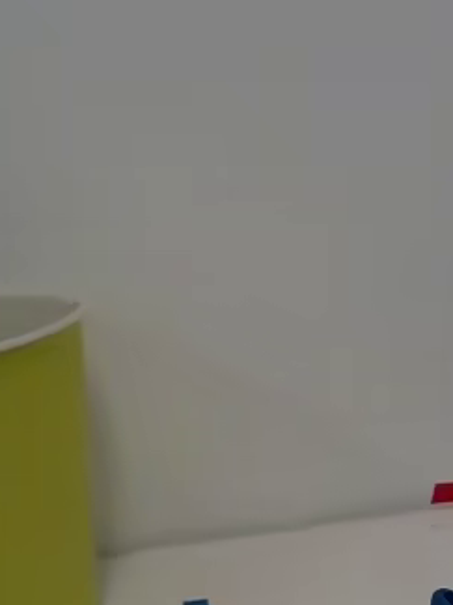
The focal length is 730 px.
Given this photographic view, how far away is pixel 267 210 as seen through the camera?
55.1cm

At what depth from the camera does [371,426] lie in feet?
1.995

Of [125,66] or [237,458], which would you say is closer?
[125,66]

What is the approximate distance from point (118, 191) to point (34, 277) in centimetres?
8.7

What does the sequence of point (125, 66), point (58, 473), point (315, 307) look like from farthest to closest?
1. point (315, 307)
2. point (125, 66)
3. point (58, 473)

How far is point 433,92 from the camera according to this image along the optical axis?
55.0 cm

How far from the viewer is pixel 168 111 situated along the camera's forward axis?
52.3cm

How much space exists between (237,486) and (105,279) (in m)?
0.205

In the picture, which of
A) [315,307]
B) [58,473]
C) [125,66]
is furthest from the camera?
[315,307]

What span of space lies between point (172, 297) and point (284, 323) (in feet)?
0.293

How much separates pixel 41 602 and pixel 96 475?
0.165 meters

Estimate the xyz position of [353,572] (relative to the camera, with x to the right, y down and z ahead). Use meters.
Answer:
(0.097, 0.204, 0.542)

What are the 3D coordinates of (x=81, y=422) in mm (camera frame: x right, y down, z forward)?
(-91, 75, 447)

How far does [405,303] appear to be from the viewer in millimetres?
586

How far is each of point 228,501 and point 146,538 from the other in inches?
3.03

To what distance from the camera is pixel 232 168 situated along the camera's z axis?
0.540m

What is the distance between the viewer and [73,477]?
436 millimetres

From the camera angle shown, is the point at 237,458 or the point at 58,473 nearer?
the point at 58,473

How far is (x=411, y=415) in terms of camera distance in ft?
2.003

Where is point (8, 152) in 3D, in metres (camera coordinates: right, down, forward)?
(-0.151, -0.103, 0.512)

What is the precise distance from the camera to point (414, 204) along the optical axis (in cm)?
56.8

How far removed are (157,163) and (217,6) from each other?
0.107m
